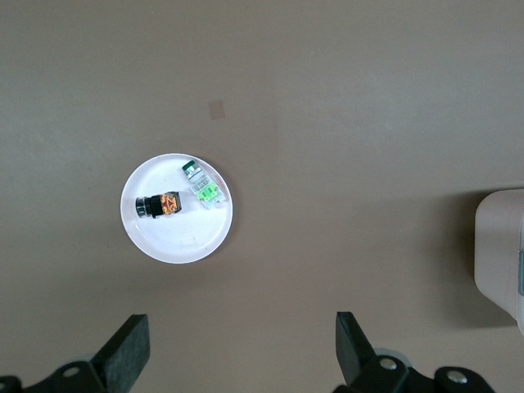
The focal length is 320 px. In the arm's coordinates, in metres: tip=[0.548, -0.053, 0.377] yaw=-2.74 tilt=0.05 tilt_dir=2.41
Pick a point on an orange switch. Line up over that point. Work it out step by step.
Orange switch: at (159, 204)
Spot straight below the gripper: (254, 207)
Error right in the image ≈ -0.152 m
Error up in the image ≈ 0.013 m
Image right, in the arm's axes = (cos(yaw), sin(yaw)) = (cos(-2.74), sin(-2.74)) = (-0.920, -0.391)
Image up, in the arm's axes = (-sin(yaw), cos(yaw)) = (0.391, -0.920)
Move = error right * image right + error up * image up = -0.152 * (-0.920, -0.391) + 0.013 * (0.391, -0.920) = (0.145, 0.047) m
Goal = tip + move = (0.548, -0.053) + (0.145, 0.047) = (0.693, -0.006) m
Distance to move = sqrt(0.145^2 + 0.047^2) = 0.152 m
Lined up before moving (within 0.02 m)? 0.152 >= 0.02, so no
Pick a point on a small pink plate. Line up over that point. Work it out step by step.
Small pink plate: at (176, 241)
Spot straight below the gripper: (254, 207)
Error right in the image ≈ -0.135 m
Error up in the image ≈ -0.055 m
Image right, in the arm's axes = (cos(yaw), sin(yaw)) = (cos(-2.74), sin(-2.74)) = (-0.920, -0.391)
Image up, in the arm's axes = (-sin(yaw), cos(yaw)) = (0.391, -0.920)
Move = error right * image right + error up * image up = -0.135 * (-0.920, -0.391) + (-0.055) * (0.391, -0.920) = (0.103, 0.103) m
Goal = tip + move = (0.548, -0.053) + (0.103, 0.103) = (0.651, 0.050) m
Distance to move = sqrt(0.103^2 + 0.103^2) = 0.146 m
Lined up before moving (within 0.02 m)? 0.146 >= 0.02, so no
